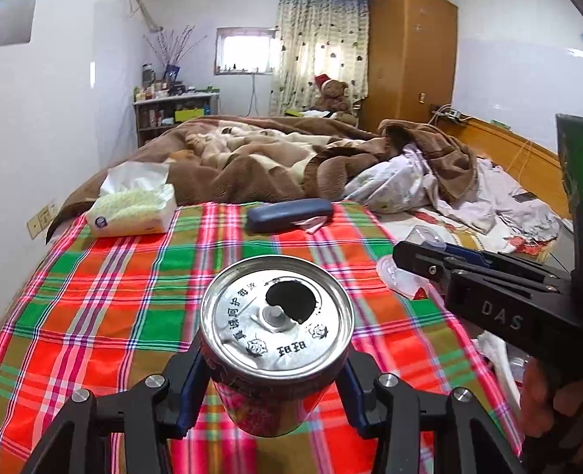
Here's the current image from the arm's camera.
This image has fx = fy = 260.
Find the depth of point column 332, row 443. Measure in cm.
Around 14.8 cm.

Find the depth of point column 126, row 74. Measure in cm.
Around 151.7 cm.

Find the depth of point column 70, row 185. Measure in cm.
Around 107.1 cm.

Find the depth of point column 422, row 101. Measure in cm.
Around 174.2 cm.

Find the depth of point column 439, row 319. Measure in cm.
Around 26.3 cm.

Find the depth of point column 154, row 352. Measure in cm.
Around 19.6 cm.

